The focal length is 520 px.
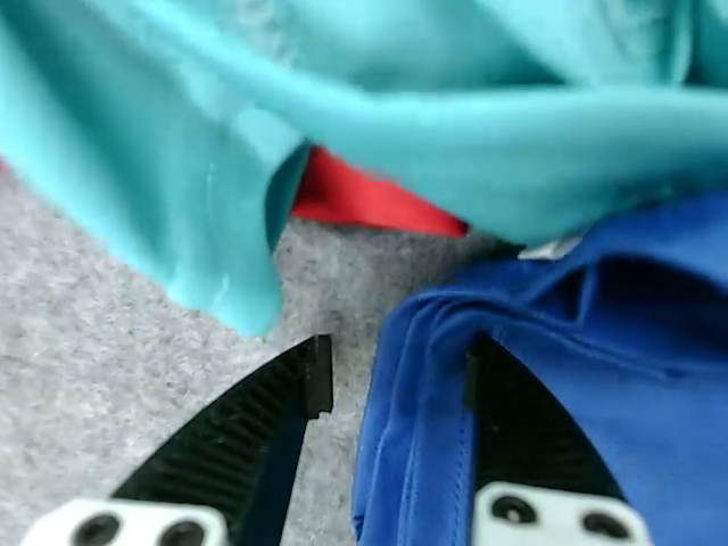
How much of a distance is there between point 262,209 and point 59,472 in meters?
0.11

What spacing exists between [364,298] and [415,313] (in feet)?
0.04

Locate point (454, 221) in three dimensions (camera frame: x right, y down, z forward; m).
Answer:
(0.019, -0.008, 0.096)

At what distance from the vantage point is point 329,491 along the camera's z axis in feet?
0.47

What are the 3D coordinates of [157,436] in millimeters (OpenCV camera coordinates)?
(-52, 46, 140)

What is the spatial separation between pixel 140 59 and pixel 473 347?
0.09 meters

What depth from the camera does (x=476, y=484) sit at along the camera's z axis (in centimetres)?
8.1

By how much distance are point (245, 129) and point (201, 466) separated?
5.6cm

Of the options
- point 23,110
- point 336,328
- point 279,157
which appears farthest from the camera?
point 336,328

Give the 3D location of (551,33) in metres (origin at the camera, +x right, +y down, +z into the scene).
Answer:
(0.024, -0.028, 0.062)

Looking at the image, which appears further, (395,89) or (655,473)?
(655,473)

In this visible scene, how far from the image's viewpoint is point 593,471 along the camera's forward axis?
8.2 cm

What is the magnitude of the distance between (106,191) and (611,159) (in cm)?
6.5

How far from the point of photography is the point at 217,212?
80 mm

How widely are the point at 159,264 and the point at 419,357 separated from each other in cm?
7.2

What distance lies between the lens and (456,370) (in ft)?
0.41

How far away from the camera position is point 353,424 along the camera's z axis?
0.446 ft

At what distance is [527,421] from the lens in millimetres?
94

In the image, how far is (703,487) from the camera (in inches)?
5.22

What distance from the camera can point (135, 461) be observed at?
0.472 feet

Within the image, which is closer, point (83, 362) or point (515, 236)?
point (515, 236)

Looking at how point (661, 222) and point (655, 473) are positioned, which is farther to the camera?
point (655, 473)

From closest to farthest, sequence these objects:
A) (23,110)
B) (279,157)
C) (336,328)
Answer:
1. (23,110)
2. (279,157)
3. (336,328)
